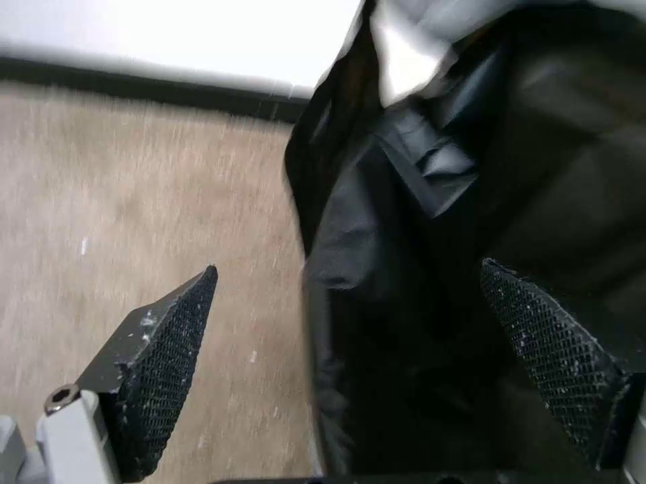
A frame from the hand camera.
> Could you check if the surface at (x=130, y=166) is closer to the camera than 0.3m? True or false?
False.
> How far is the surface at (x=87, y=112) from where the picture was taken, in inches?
19.6in.
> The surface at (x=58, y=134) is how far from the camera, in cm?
47.6cm.
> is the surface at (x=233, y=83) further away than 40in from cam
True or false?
False.
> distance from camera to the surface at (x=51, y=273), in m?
0.397m.
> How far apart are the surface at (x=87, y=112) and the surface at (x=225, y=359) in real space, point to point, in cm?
37.1cm.
